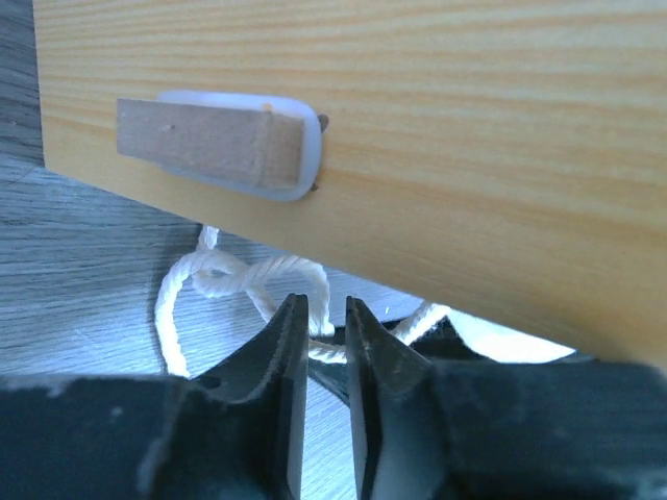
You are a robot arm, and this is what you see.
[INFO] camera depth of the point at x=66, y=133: 9.9 centimeters.
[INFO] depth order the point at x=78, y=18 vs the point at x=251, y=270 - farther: The point at x=251, y=270.
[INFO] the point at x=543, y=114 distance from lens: 4.1 centimeters.
